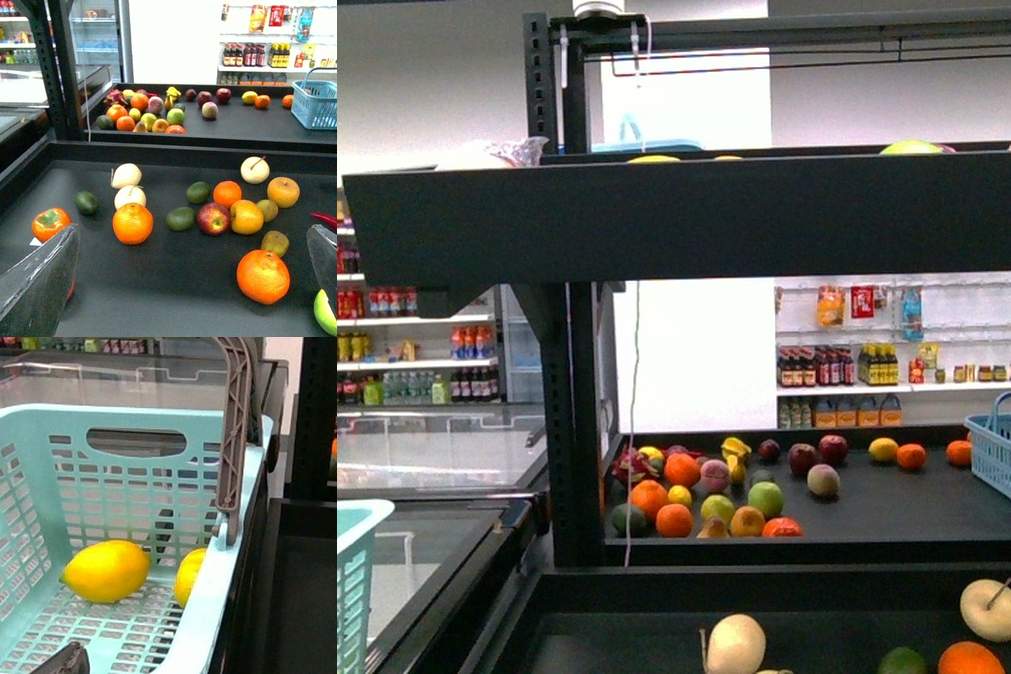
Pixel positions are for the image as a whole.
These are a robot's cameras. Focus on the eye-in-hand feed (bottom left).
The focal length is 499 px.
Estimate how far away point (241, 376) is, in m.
0.275
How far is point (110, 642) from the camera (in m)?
0.476
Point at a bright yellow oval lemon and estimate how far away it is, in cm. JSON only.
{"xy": [106, 571], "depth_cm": 49.5}
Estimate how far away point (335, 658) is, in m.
0.696
